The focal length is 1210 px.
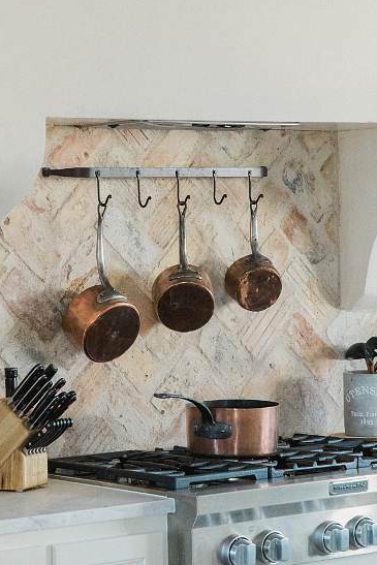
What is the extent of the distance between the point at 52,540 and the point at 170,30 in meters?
1.23

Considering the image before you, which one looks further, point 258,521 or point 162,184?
point 162,184

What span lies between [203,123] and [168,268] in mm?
522

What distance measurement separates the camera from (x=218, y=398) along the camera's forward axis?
359 cm

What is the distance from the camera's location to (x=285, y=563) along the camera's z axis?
2.89 meters

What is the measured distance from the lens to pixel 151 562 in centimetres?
276

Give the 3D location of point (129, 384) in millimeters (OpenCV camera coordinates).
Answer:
(-166, 288, 3420)

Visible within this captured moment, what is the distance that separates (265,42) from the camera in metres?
3.08

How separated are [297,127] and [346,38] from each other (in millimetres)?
441

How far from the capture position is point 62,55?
2.77 meters

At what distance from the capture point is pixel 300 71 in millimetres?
3144

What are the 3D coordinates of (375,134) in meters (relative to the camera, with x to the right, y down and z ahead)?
(0.56, -0.45, 3.66)

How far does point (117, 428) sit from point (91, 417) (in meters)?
0.09

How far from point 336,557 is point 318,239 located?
1141 millimetres

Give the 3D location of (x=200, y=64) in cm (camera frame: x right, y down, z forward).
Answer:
(3, -54, 298)

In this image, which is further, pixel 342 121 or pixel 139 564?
pixel 342 121

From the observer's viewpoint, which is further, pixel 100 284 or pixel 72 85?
pixel 100 284

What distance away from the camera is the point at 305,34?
314 centimetres

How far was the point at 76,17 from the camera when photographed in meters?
2.78

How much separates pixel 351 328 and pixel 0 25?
5.56ft

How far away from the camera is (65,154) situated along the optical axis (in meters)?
3.30
